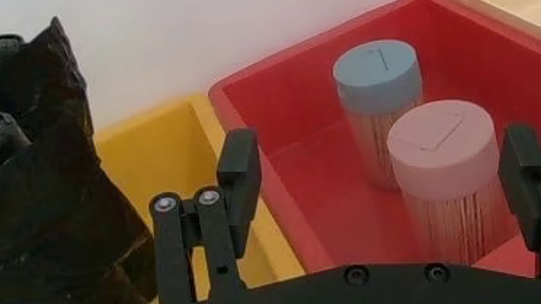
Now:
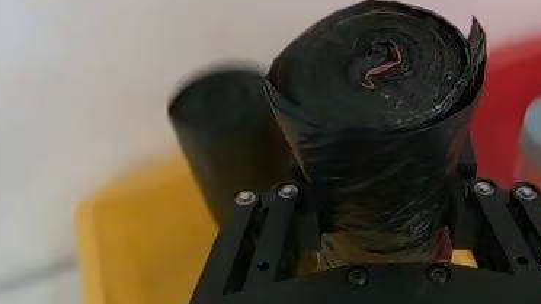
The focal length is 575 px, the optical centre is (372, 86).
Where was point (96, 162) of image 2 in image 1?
out of view
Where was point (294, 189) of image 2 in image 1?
on the gripper
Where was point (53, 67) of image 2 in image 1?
out of view
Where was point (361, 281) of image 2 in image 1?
on the gripper
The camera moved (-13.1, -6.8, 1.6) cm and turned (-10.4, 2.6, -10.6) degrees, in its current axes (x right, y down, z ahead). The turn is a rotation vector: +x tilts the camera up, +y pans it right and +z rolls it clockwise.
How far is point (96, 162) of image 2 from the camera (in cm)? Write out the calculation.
Same point in image 1: out of view, so can't triangulate
Estimated depth ≈ 32.6 cm
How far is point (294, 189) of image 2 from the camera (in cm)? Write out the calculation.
Same point in image 1: it moves with the camera, so can't triangulate
Estimated depth ≈ 15.8 cm
